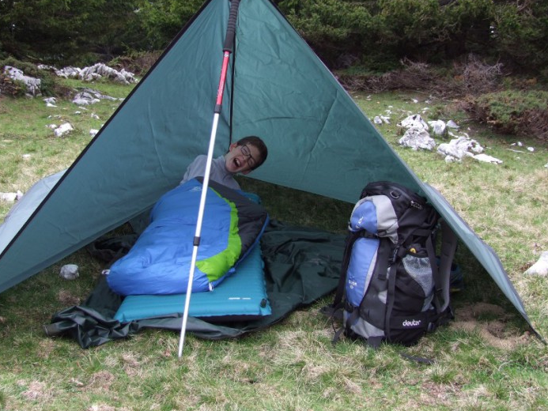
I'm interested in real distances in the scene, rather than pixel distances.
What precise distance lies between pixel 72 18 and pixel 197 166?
7865mm

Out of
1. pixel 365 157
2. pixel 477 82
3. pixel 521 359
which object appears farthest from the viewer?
pixel 477 82

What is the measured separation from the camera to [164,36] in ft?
50.6

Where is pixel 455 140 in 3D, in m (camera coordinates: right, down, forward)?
(2.77, -1.00, 8.08)

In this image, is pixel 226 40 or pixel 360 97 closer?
pixel 226 40

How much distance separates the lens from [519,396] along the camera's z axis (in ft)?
8.25

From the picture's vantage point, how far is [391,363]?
2798 mm

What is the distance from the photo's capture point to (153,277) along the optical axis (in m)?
3.32

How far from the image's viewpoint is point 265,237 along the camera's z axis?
174 inches

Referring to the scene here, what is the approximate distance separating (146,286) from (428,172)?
435 centimetres

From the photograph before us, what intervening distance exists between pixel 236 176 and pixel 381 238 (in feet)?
8.63

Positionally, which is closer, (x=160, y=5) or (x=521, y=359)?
(x=521, y=359)

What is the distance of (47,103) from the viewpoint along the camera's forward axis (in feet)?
31.3

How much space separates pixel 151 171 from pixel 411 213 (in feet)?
7.60

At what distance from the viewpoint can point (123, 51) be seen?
19548mm

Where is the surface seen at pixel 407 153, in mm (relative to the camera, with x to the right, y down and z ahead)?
(1909, -747, 7587)

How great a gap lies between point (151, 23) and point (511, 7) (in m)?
10.0

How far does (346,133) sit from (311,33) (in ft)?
30.7

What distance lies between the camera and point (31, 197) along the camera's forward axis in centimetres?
423

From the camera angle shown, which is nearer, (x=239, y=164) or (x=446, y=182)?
(x=239, y=164)

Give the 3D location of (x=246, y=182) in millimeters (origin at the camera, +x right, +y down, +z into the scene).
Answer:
(-285, -245, 5462)

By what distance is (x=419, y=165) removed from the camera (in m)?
6.95

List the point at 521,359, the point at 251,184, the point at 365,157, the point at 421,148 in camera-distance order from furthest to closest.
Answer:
the point at 421,148 > the point at 251,184 > the point at 365,157 > the point at 521,359
